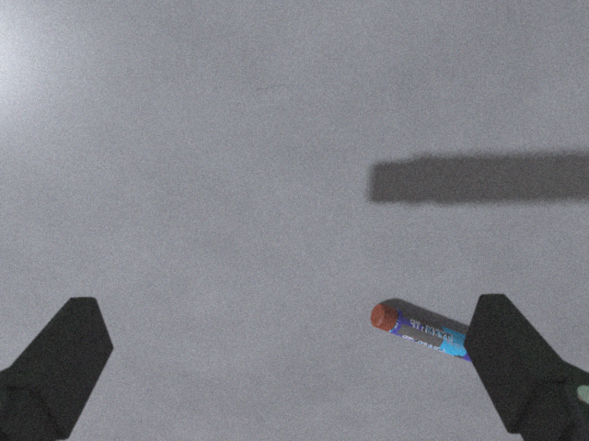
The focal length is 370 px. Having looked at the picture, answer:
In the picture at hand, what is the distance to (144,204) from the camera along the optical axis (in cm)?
17.9

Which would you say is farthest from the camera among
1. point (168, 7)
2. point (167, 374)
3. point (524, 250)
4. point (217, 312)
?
point (167, 374)

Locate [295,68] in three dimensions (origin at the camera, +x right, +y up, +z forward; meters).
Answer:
(0.001, 0.061, 0.147)

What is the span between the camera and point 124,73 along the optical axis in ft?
0.487

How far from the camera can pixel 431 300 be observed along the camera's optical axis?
208mm

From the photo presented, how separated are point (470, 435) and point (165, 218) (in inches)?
10.61

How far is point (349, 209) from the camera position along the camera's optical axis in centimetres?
17.9

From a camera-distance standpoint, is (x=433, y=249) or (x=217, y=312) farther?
(x=217, y=312)

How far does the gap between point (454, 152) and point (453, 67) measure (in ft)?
0.118

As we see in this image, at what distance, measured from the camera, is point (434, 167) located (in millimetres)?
168

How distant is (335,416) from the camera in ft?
0.865

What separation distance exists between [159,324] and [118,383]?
0.067 m

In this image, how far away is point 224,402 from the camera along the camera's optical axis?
0.257 m

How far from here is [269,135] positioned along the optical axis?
16.1cm

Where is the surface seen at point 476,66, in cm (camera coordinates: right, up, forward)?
(7.2, 6.1, 14.6)

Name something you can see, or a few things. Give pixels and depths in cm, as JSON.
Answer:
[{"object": "marker", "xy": [419, 330], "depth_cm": 20.3}]

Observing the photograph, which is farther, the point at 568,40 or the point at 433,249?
the point at 433,249

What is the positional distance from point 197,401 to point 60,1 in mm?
240
